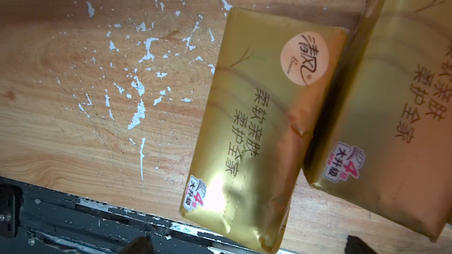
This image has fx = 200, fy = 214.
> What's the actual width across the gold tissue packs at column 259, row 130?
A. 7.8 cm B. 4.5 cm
A
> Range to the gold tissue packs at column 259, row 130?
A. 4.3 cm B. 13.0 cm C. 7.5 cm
B
